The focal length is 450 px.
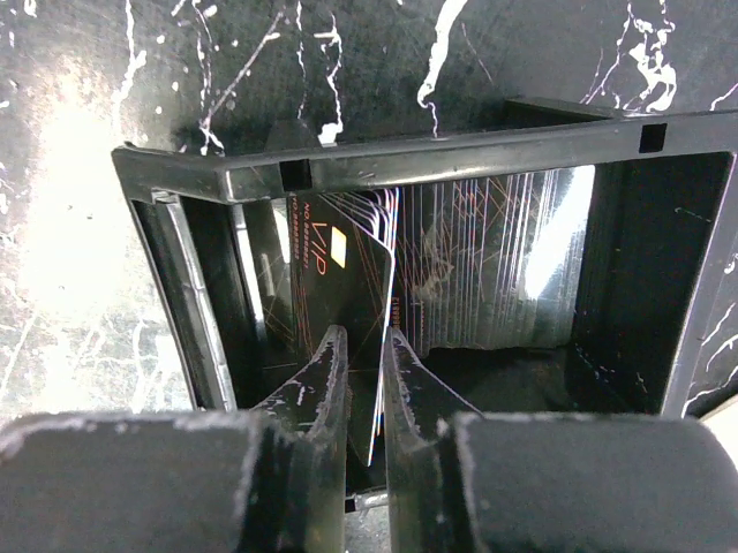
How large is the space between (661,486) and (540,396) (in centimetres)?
17.6

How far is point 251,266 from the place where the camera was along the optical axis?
0.609ft

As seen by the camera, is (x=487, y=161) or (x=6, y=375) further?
(x=6, y=375)

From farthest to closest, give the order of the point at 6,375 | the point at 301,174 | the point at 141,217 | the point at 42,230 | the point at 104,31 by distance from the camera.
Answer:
the point at 6,375 > the point at 42,230 > the point at 104,31 > the point at 141,217 > the point at 301,174

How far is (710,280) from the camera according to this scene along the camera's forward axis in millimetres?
140

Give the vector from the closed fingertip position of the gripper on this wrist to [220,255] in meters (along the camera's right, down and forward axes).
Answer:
(-0.053, -0.029, 0.013)

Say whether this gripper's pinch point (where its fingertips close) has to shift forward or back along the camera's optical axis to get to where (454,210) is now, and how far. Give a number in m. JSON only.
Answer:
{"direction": "forward", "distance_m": 0.039}

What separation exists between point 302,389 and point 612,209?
0.150m

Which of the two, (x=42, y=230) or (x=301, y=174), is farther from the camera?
(x=42, y=230)

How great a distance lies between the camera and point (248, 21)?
0.506 feet

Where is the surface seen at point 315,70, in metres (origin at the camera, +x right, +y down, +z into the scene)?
(-0.021, -0.077, 0.164)

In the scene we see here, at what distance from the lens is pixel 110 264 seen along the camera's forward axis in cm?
18.2

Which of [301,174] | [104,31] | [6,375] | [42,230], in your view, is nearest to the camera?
[301,174]

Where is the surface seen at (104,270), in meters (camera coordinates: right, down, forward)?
(-0.110, -0.005, 0.183)

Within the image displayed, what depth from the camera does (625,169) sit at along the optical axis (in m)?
0.167

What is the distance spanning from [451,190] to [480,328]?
2.78 inches

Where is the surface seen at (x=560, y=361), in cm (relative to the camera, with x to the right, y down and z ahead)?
(8.8, 3.8, 21.2)

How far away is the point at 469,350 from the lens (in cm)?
21.9

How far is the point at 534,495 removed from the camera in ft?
0.101

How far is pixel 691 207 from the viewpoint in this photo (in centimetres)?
13.7

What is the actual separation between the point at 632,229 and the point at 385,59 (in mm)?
112

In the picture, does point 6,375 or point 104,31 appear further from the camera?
point 6,375

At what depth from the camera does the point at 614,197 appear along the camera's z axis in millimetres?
178

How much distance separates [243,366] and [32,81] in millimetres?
123

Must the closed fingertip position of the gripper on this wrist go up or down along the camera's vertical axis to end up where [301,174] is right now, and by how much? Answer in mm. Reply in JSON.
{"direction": "up", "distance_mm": 44}

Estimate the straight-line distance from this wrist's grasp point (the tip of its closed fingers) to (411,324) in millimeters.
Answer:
63

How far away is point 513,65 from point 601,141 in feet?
0.281
